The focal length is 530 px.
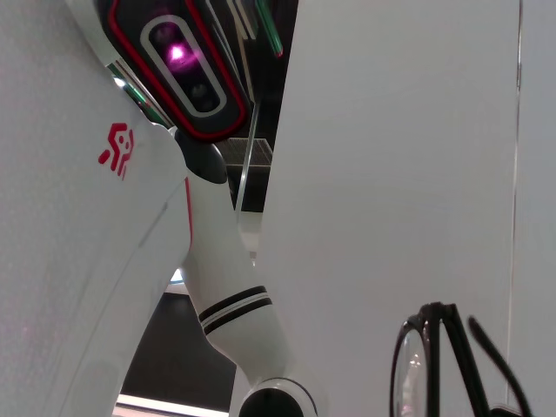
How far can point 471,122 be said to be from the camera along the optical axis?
0.77m

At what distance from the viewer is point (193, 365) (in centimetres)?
360.7

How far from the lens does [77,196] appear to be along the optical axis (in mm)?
262

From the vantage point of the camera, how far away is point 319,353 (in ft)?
2.34

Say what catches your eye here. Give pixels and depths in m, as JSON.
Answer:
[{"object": "red logo", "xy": [117, 146], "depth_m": 0.283}]

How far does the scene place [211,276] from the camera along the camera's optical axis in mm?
465

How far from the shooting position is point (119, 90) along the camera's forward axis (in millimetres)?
282

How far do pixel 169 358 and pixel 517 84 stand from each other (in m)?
3.33

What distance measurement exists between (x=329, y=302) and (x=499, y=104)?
37.7 cm

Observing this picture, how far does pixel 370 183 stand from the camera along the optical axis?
0.78m

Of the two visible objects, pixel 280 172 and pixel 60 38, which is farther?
pixel 280 172

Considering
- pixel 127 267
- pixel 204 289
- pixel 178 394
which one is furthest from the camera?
pixel 178 394

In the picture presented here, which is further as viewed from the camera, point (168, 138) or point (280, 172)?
point (280, 172)

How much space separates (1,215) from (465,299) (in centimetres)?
60.9

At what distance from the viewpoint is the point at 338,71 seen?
849 millimetres

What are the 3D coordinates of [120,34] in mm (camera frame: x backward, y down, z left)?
(-250, -81, 74)

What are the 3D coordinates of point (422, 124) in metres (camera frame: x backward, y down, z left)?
(-0.786, -0.126, -0.215)

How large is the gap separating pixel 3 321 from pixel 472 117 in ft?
2.29
